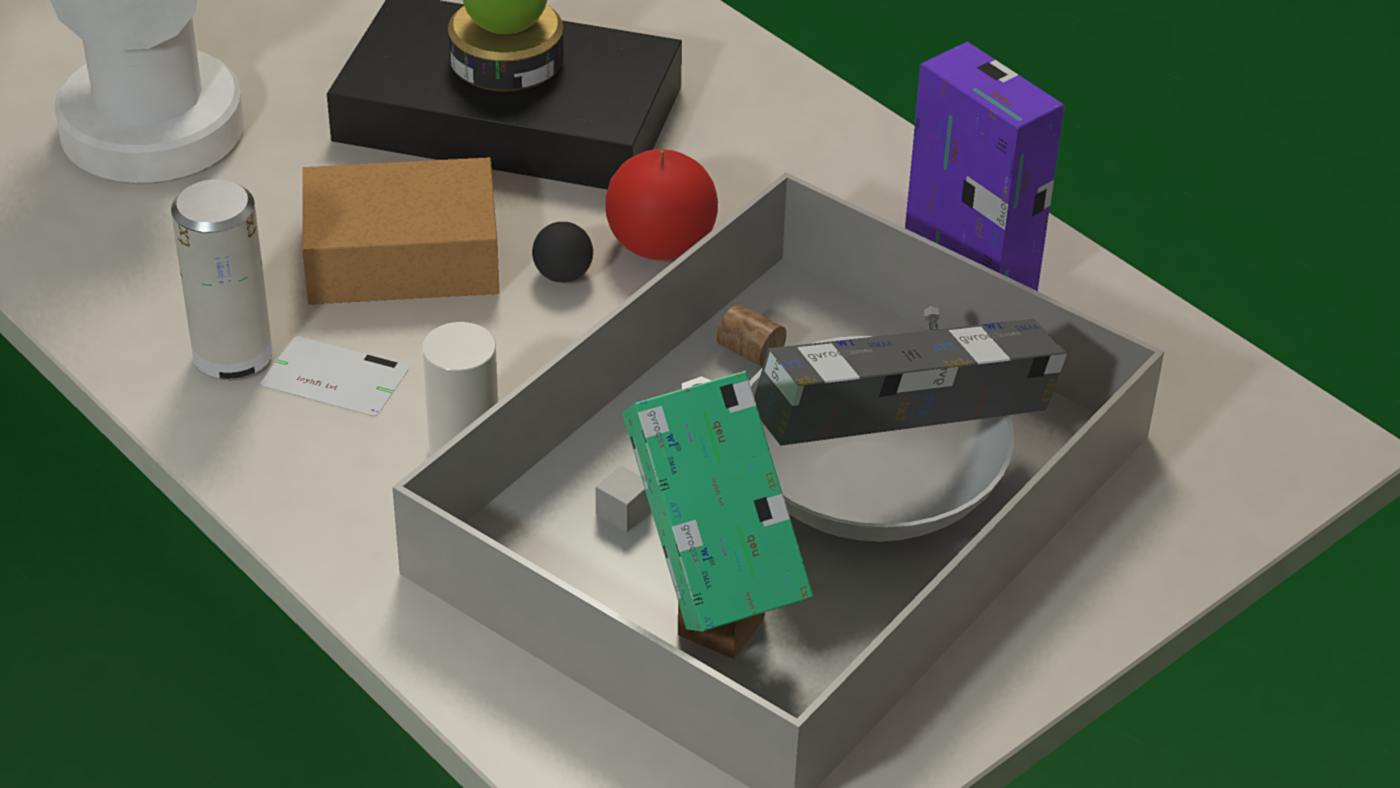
**What's the as-the-crow-flies distance from the spot at pixel x=790, y=776 to the cylinder at pixel x=457, y=379? Round it.**
It's about 0.3 m.

**The can at pixel x=222, y=279 from the spot at pixel x=902, y=652, distance? Round it.**
Around 0.5 m.

**At what distance from the camera does the box at pixel x=983, y=162 appear? Round it.**
Around 1.7 m.

**How much farther than the spot at pixel x=790, y=776 is the can at pixel x=222, y=279 from the camera? Round it.**
Just about 0.2 m.

**Depth reading at the cylinder at pixel x=457, y=379? Round it.**
1.6 m from the camera.

**Which has the larger distance to the camera, the spot at pixel x=276, y=611 or the spot at pixel x=208, y=347?**
The spot at pixel x=276, y=611, it's more distant.

